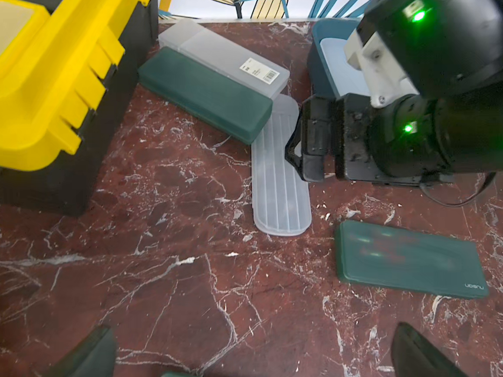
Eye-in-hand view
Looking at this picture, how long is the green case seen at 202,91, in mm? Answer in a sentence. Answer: The span of the green case seen at 202,91 along its longest direction is 199mm.
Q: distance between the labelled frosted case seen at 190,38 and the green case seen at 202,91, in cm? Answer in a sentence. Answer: Measured point to point, the labelled frosted case seen at 190,38 and the green case seen at 202,91 are 11.6cm apart.
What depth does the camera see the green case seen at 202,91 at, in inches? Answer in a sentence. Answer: In this image, the depth of the green case seen at 202,91 is roughly 16.5in.
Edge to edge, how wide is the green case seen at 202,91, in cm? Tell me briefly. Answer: Edge to edge, the green case seen at 202,91 spans 7.5cm.
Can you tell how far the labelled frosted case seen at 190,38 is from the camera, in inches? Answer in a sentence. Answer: In this image, the depth of the labelled frosted case seen at 190,38 is roughly 18.8in.
